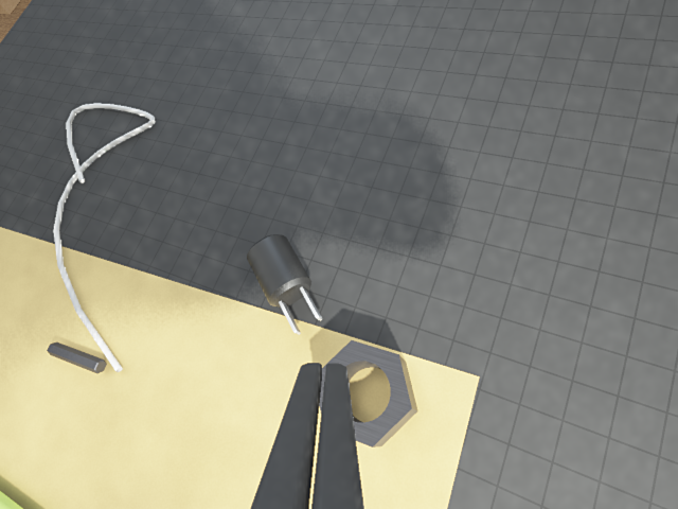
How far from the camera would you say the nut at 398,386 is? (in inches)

7.1 in

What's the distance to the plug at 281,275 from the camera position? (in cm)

21.6 cm

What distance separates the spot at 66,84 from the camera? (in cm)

36.8 cm

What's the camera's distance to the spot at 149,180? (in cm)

29.7 cm

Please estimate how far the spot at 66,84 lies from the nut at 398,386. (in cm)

37.3 cm

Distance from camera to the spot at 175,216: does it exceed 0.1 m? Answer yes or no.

yes

